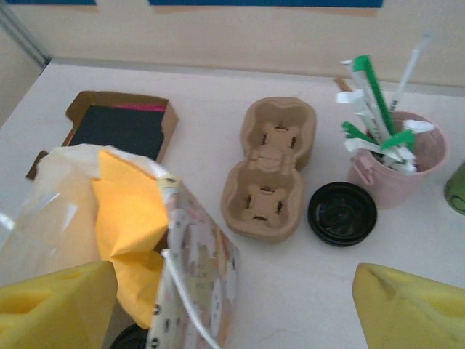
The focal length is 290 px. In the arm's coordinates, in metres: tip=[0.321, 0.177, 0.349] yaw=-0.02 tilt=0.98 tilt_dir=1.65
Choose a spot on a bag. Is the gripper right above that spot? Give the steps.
Bag: at (195, 283)
Where the gripper would land: (270, 318)
Offset right in the picture: about -0.048 m
Offset up in the picture: about 0.016 m
Picture right, in the arm's axes = (cos(yaw), sin(yaw)) = (cos(-0.02), sin(-0.02)) = (1.000, -0.020)
Picture up, in the arm's axes = (-sin(yaw), cos(yaw)) = (0.020, 1.000)
Move = offset right * picture right + offset up * picture up = -0.048 * (1.000, -0.020) + 0.016 * (0.020, 1.000) = (-0.048, 0.017) m
New position = tip + move = (0.321, 0.177) + (-0.048, 0.017) = (0.273, 0.194) m
Length of the move = sqrt((-0.048)^2 + 0.017^2) = 0.051 m
Lined up (within 0.02 m)? 0.051 >= 0.02, so no
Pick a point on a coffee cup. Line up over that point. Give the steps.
Coffee cup: at (458, 187)
Where the gripper would land: (270, 318)
Offset right in the picture: about 0.254 m
Offset up in the picture: about 0.148 m
Picture right, in the arm's axes = (cos(yaw), sin(yaw)) = (cos(-0.02), sin(-0.02)) = (1.000, -0.020)
Picture up, in the arm's axes = (-sin(yaw), cos(yaw)) = (0.020, 1.000)
Move = offset right * picture right + offset up * picture up = 0.254 * (1.000, -0.020) + 0.148 * (0.020, 1.000) = (0.257, 0.143) m
New position = tip + move = (0.321, 0.177) + (0.257, 0.143) = (0.578, 0.320) m
Length of the move = sqrt(0.257^2 + 0.143^2) = 0.294 m
Lined up before the move (within 0.02 m)? 0.294 >= 0.02, so no
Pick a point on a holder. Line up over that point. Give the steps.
Holder: at (270, 169)
Where the gripper would land: (270, 318)
Offset right in the picture: about 0.014 m
Offset up in the picture: about 0.184 m
Picture right, in the arm's axes = (cos(yaw), sin(yaw)) = (cos(-0.02), sin(-0.02)) = (1.000, -0.020)
Picture up, in the arm's axes = (-sin(yaw), cos(yaw)) = (0.020, 1.000)
Move = offset right * picture right + offset up * picture up = 0.014 * (1.000, -0.020) + 0.184 * (0.020, 1.000) = (0.018, 0.184) m
New position = tip + move = (0.321, 0.177) + (0.018, 0.184) = (0.339, 0.361) m
Length of the move = sqrt(0.018^2 + 0.184^2) = 0.185 m
Lined up before the move (within 0.02 m)? 0.185 >= 0.02, so no
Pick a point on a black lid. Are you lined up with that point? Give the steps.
Black lid: at (341, 213)
Where the gripper would land: (270, 318)
Offset right in the picture: about 0.110 m
Offset up in the picture: about 0.133 m
Picture right, in the arm's axes = (cos(yaw), sin(yaw)) = (cos(-0.02), sin(-0.02)) = (1.000, -0.020)
Picture up, in the arm's axes = (-sin(yaw), cos(yaw)) = (0.020, 1.000)
Move = offset right * picture right + offset up * picture up = 0.110 * (1.000, -0.020) + 0.133 * (0.020, 1.000) = (0.113, 0.131) m
New position = tip + move = (0.321, 0.177) + (0.113, 0.131) = (0.434, 0.308) m
Length of the move = sqrt(0.113^2 + 0.131^2) = 0.173 m
Lined up (within 0.02 m)? 0.173 >= 0.02, so no
